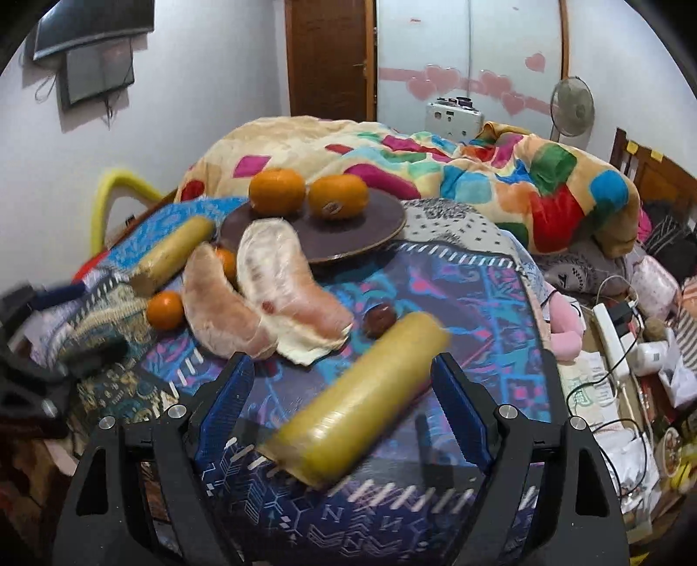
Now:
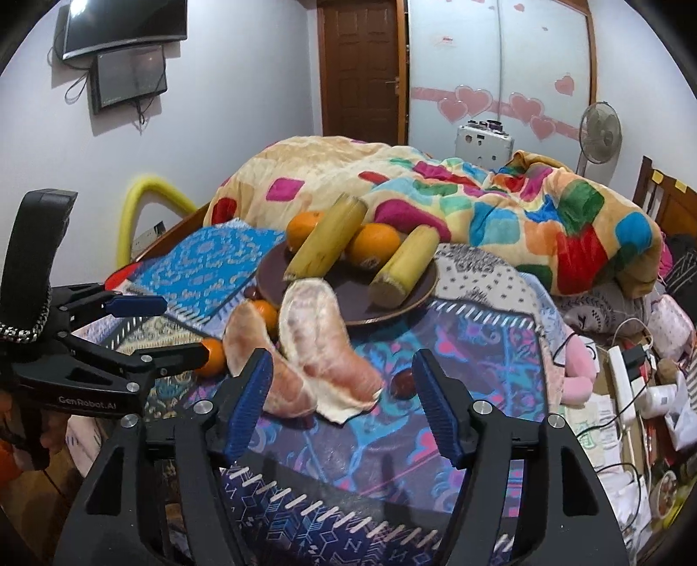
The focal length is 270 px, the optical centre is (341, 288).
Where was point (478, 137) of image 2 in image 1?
[447, 113]
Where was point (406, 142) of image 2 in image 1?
[374, 120]
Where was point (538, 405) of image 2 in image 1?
[530, 340]
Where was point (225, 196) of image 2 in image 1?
[193, 178]
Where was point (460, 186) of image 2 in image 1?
[428, 154]
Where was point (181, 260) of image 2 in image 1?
[148, 234]
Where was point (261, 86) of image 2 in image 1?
[228, 75]
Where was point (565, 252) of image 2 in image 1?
[540, 210]
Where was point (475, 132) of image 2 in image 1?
[444, 109]
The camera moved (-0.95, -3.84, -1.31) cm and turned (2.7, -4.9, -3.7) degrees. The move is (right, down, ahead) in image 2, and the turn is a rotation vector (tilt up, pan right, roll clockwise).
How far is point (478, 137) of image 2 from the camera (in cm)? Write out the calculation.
In image 1: (447, 113)
Lens distortion: too large to triangulate
Depth ≈ 129.4 cm
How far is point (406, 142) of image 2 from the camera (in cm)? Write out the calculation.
In image 1: (374, 120)
Lens distortion: too large to triangulate
Depth ≈ 179.9 cm
